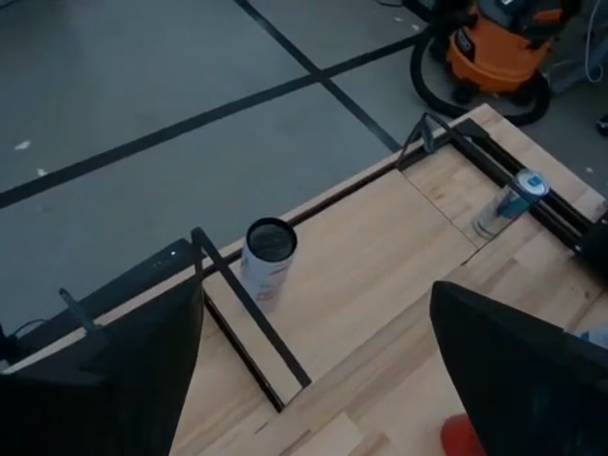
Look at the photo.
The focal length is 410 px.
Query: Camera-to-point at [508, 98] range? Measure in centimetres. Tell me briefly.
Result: Roughly 244 cm.
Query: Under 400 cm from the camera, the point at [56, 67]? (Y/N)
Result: Y
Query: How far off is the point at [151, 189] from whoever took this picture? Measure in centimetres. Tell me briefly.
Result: 166 cm from the camera.
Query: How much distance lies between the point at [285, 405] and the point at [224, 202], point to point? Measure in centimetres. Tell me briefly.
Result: Roughly 128 cm.
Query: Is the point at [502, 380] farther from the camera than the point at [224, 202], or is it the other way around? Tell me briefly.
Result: The point at [224, 202] is the more distant one.
